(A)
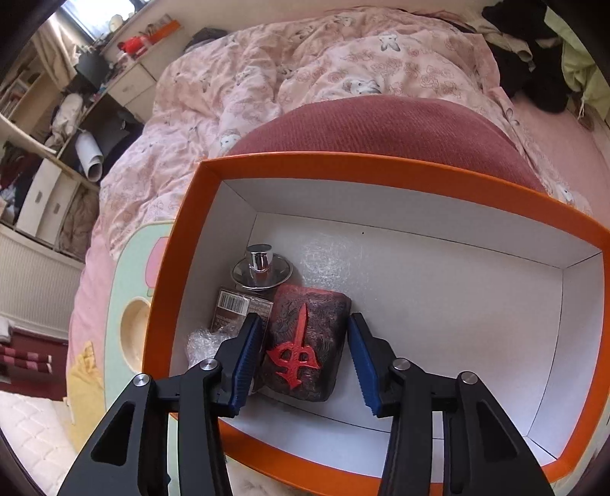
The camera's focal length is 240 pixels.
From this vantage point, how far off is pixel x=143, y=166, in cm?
47.6 cm.
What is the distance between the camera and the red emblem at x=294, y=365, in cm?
10.5 cm.
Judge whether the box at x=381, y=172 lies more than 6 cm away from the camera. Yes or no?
Yes.
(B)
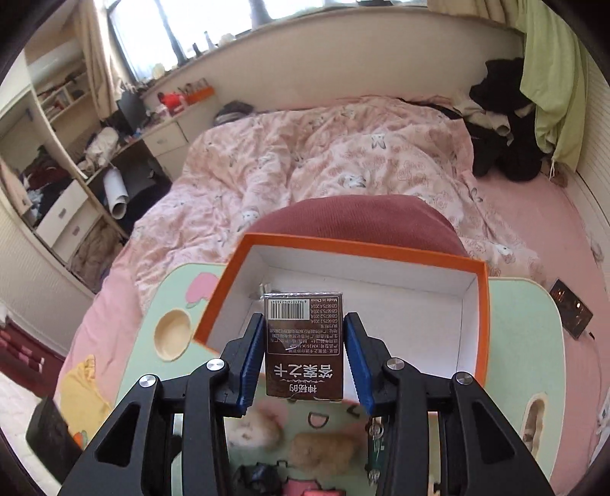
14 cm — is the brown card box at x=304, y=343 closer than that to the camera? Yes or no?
Yes.
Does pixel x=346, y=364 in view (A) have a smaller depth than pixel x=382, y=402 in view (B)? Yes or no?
No.
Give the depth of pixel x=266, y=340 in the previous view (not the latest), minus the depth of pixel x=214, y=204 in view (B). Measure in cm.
-65.7 cm.
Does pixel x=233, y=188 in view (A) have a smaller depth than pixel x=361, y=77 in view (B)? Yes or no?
Yes.
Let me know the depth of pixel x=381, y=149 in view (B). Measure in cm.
55.2 cm.
